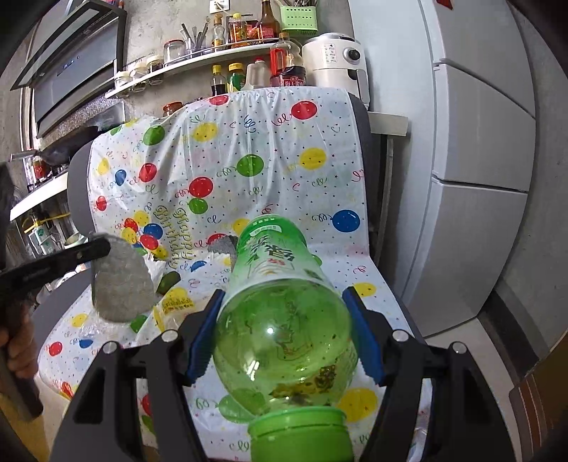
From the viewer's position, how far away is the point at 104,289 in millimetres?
163

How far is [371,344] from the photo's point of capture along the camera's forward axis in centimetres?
7.7

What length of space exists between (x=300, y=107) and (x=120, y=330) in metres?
0.511

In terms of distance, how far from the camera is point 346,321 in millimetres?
94

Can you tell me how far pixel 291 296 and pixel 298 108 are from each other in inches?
15.42

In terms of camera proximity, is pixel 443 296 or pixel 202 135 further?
pixel 443 296

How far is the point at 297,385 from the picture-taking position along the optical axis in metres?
0.072

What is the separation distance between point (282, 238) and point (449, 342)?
905 mm

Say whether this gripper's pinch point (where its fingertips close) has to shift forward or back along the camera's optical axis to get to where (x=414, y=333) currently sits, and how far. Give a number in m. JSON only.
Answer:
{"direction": "forward", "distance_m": 0.105}

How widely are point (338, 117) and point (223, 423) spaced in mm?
500

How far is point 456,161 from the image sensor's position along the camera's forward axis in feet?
1.084

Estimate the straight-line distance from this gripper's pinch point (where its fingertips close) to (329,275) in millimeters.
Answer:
270

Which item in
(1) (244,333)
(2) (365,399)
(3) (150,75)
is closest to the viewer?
(1) (244,333)

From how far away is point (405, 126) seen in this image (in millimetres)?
425

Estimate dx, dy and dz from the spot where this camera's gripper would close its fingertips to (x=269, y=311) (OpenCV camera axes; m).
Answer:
(-0.007, -0.006, -0.041)

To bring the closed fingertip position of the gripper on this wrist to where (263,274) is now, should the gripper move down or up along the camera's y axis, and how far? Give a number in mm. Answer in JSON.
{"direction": "up", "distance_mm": 20}

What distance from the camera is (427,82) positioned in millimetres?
309

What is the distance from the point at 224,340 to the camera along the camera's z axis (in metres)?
0.091

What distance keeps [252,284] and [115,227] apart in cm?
52.0

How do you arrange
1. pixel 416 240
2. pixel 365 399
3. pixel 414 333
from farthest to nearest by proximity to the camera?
1. pixel 416 240
2. pixel 414 333
3. pixel 365 399

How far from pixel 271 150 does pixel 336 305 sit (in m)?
0.354

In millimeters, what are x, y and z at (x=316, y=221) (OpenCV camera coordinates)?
(66, -35, 424)

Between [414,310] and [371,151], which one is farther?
[414,310]

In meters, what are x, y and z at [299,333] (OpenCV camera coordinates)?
(0.007, 0.038, 0.084)

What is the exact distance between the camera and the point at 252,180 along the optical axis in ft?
1.322

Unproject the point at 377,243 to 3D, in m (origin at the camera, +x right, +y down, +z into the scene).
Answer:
(0.282, 0.011, 0.614)

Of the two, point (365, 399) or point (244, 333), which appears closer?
point (244, 333)
